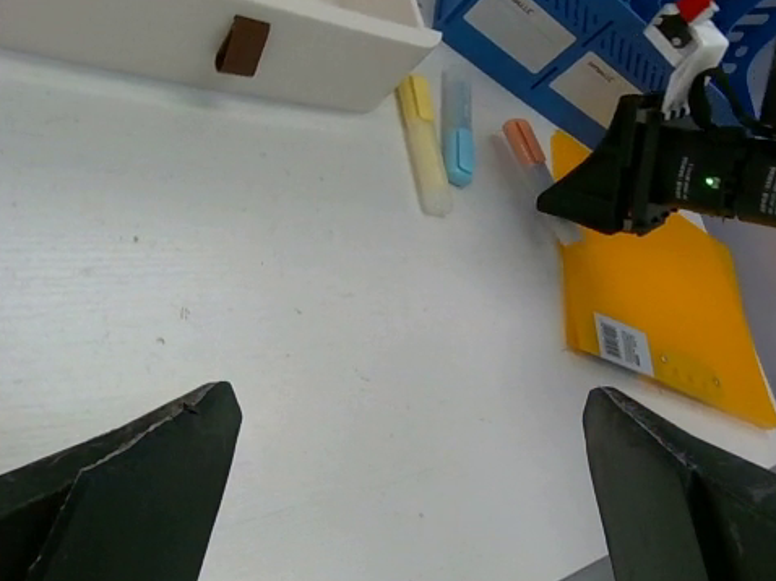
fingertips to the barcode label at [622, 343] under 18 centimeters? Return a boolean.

false

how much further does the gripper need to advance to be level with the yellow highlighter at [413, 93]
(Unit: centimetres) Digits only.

36.3

